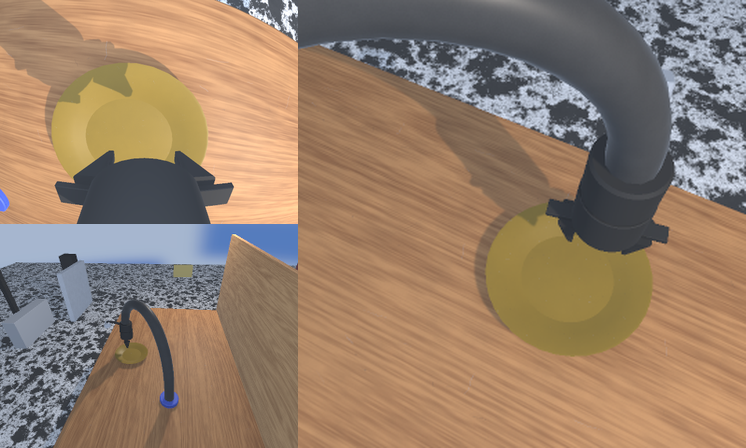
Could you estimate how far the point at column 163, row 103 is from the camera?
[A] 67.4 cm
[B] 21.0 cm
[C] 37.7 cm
B
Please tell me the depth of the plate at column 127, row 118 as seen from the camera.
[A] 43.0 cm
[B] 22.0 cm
B
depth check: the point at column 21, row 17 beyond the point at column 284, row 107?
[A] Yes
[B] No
B
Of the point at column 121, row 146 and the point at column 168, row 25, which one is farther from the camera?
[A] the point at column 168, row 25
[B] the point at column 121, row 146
B
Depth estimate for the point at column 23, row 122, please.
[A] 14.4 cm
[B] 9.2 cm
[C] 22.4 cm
C
